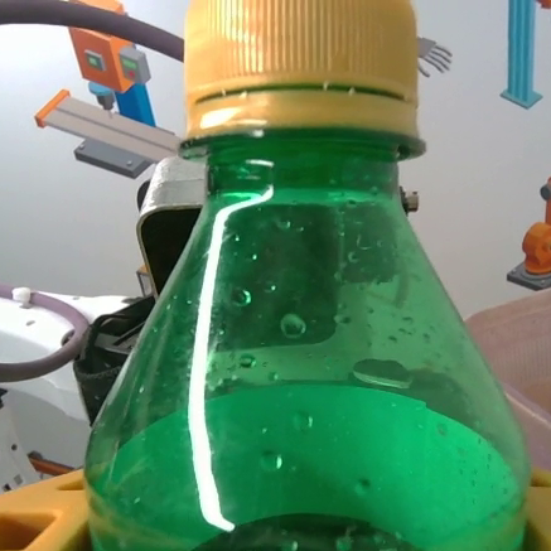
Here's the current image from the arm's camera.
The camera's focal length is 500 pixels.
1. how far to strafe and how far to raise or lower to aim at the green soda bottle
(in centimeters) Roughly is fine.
Slide 0 cm to the right and 3 cm up.
